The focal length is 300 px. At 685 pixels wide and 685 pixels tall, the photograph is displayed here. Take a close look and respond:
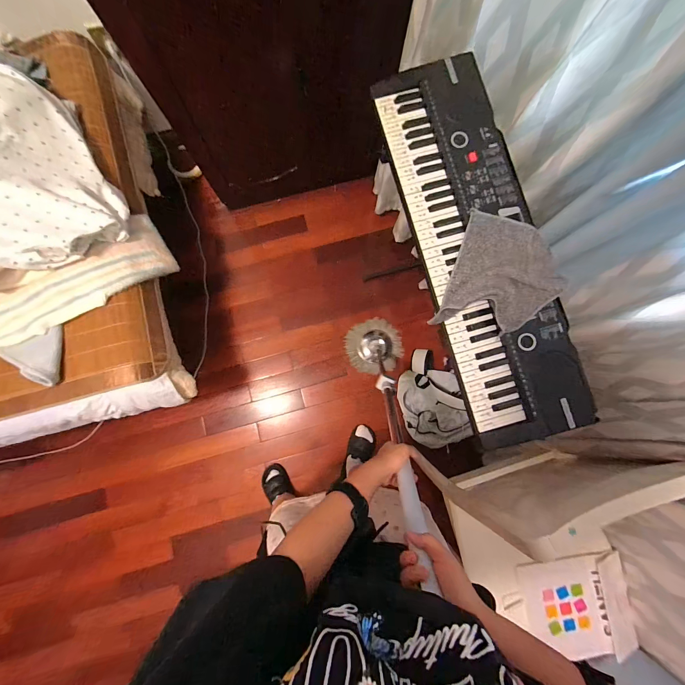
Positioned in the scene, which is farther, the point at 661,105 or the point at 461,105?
the point at 461,105

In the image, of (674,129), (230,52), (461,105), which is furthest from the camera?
(230,52)

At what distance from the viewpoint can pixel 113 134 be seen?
103.3cm

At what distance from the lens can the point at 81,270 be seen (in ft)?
2.824

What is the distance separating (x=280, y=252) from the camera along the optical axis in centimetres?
161.5

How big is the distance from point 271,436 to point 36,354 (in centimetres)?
85.9

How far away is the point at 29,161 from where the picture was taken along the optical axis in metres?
0.812

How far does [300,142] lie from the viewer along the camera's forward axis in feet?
4.403

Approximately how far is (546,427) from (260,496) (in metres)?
1.198

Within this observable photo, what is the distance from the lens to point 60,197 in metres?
0.808

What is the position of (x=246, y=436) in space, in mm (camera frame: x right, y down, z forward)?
(-442, 436, 1369)

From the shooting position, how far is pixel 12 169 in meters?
0.776

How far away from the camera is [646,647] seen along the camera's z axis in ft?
2.733

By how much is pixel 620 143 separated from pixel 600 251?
0.860 feet

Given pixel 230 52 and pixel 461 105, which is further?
pixel 230 52

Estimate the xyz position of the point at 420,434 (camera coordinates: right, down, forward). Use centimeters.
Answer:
(34.8, 40.8, 131.4)

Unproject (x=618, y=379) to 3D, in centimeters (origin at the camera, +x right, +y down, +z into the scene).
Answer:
(67.1, 8.9, 72.2)

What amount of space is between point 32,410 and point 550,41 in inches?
60.89

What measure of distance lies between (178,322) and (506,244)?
4.496 ft

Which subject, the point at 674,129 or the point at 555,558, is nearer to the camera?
the point at 674,129

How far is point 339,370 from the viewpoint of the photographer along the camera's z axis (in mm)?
1395

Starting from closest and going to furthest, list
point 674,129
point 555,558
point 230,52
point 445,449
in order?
point 674,129 < point 555,558 < point 230,52 < point 445,449

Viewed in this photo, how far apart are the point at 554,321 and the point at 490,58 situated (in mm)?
566
